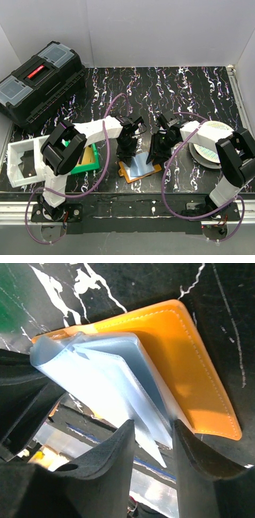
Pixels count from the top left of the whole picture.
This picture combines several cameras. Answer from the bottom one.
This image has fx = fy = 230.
| lateral gap to the orange cover seen at (196, 369) | Right: 2.3cm |
| estimated depth of the orange cover seen at (196, 369) | 11.9cm |
